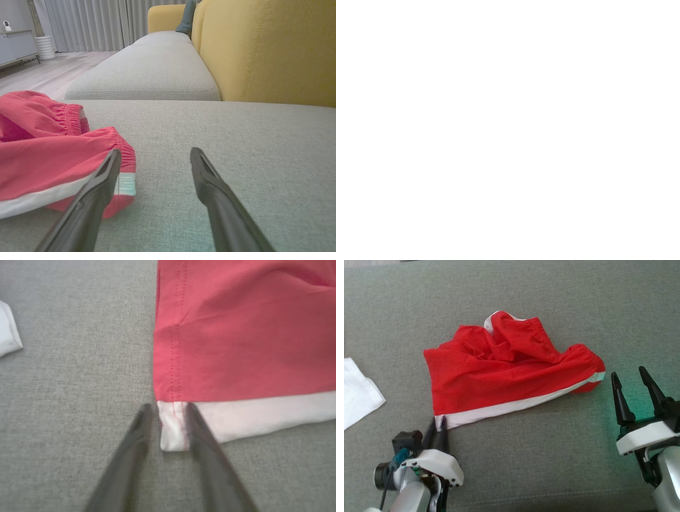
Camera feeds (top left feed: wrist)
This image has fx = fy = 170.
- I'd like the distance from the camera to the spot at (284, 238).
- 13.7 cm
- the spot at (80, 64) or the spot at (187, 178) nearer to camera
- the spot at (187, 178)
- how far between the spot at (300, 24) and the spot at (185, 31)
- 194.6 cm
- Length of the straight line joining the spot at (187, 178) and the spot at (284, 238)?
- 9.3 cm
- Who is nearer to the camera, the spot at (300, 24) or the spot at (185, 31)?
- the spot at (300, 24)
- Compute the depth of the spot at (34, 222) in camera coordinates.
- 13.8 cm
